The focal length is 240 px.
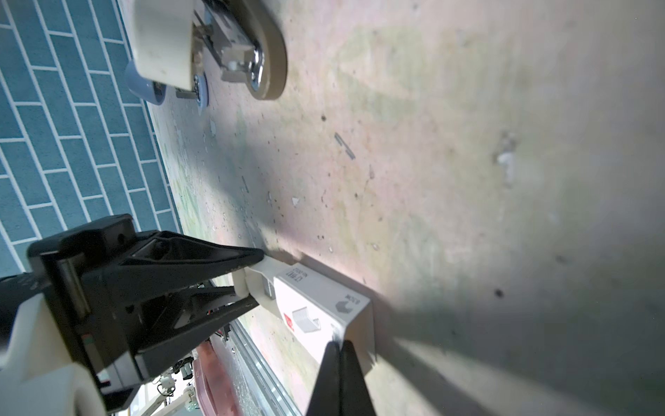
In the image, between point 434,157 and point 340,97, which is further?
point 340,97

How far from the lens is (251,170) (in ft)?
0.515

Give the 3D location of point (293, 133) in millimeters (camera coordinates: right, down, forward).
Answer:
(-17, -31, 108)

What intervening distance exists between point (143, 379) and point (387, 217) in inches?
6.14

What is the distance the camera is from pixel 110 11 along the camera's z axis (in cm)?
55.9

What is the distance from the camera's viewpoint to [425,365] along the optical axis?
0.077 metres

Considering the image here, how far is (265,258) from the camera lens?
15.8 cm

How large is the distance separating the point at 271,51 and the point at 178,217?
0.730 metres

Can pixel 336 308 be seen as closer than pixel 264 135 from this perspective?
Yes

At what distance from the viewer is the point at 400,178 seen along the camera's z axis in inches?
2.72

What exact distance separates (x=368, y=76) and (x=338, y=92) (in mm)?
14

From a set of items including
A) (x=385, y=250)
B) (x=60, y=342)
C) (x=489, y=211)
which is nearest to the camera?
(x=489, y=211)

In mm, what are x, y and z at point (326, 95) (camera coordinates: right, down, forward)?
(-2, -37, 86)

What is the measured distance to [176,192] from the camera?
0.536 m

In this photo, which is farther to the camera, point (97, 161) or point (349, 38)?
point (97, 161)

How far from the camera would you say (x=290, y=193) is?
0.401ft

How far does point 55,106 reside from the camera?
523mm

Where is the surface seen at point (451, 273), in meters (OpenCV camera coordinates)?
(0.032, 0.017, 0.063)

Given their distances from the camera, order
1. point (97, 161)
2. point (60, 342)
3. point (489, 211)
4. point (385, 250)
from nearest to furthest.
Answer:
point (489, 211), point (385, 250), point (60, 342), point (97, 161)

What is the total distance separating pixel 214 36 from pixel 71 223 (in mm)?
723

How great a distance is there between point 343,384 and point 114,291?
12.3 centimetres

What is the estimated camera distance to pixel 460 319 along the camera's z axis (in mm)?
64
